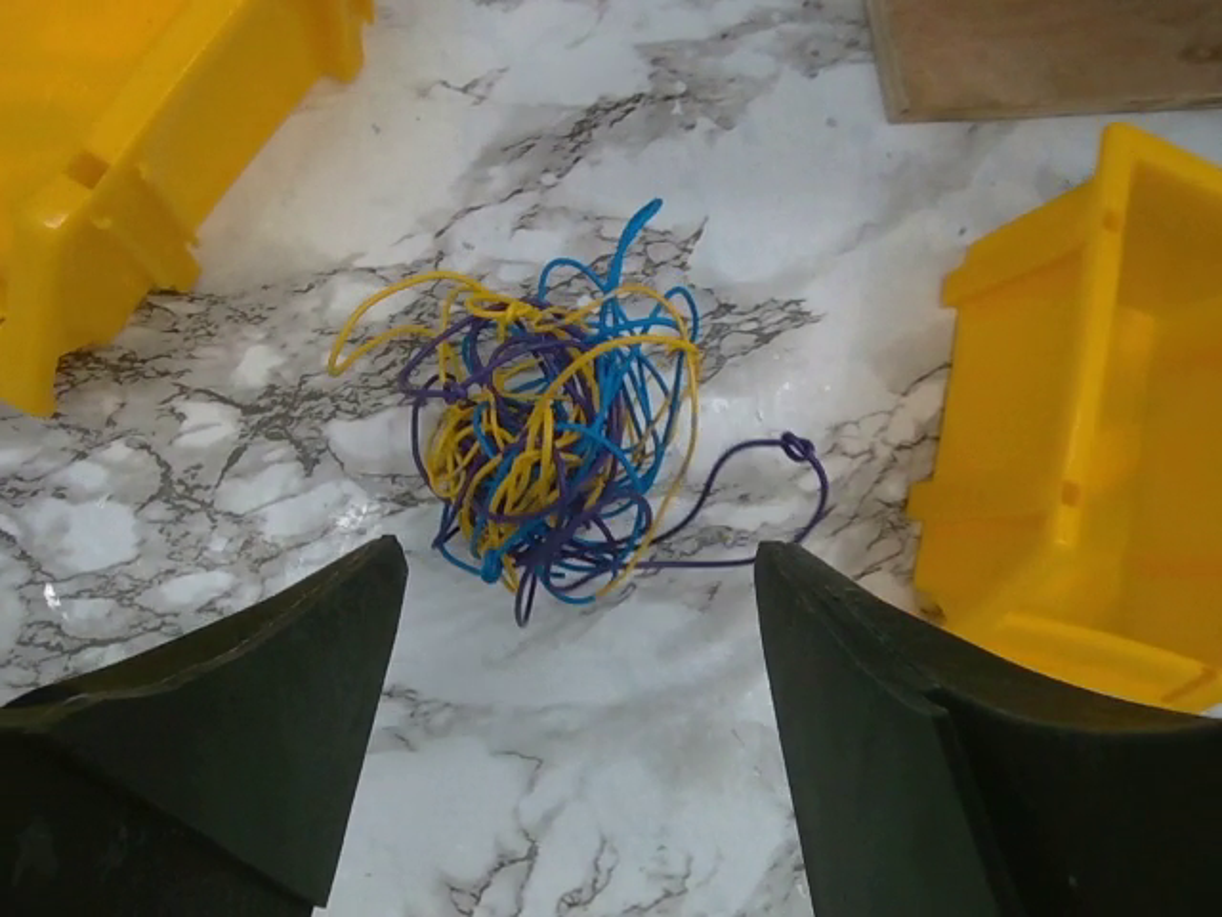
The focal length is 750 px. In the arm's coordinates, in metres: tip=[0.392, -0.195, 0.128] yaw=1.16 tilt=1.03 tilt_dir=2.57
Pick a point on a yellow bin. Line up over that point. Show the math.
Yellow bin: pixel (1072, 501)
Going straight down, the gripper lands at: (528, 565)
Gap right in the picture ≈ 0.151 m
Gap up in the picture ≈ 0.018 m
Picture right, in the arm's axes = (cos(yaw), sin(yaw)) = (cos(1.16), sin(1.16)) = (0.399, 0.917)
Picture up, in the arm's axes = (-sin(yaw), cos(yaw)) = (-0.917, 0.399)
Move = gap right * picture right + gap up * picture up = 0.151 * (0.399, 0.917) + 0.018 * (-0.917, 0.399) = (0.044, 0.146) m
New position = tip + move = (0.392, -0.195) + (0.044, 0.146) = (0.436, -0.049) m
Distance to move = sqrt(0.044^2 + 0.146^2) = 0.152 m
Lined up already (within 0.02 m)? 0.152 >= 0.02, so no
